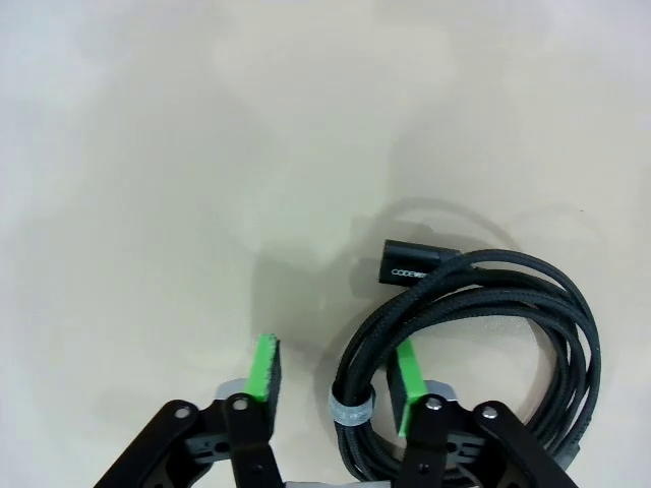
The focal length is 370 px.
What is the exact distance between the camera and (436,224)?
14.2 centimetres

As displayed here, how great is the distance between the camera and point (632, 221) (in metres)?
0.130

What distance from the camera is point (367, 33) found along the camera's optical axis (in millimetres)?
129

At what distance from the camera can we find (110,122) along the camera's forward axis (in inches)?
5.81

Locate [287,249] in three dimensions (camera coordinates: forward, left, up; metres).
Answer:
(0.151, 0.017, 0.000)

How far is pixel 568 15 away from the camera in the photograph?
0.114 m

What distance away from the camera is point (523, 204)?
0.136m

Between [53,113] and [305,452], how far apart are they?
0.755 ft

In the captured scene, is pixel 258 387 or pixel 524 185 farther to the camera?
pixel 524 185

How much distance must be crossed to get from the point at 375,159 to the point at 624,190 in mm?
118

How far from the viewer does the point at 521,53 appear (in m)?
0.122

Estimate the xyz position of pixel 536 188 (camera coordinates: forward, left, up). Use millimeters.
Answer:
(134, -86, 25)

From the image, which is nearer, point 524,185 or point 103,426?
point 524,185

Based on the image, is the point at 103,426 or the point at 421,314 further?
the point at 103,426

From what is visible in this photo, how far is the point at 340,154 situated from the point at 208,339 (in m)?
0.104

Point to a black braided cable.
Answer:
(489,305)

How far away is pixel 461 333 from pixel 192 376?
132 millimetres

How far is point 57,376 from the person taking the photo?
7.38 inches
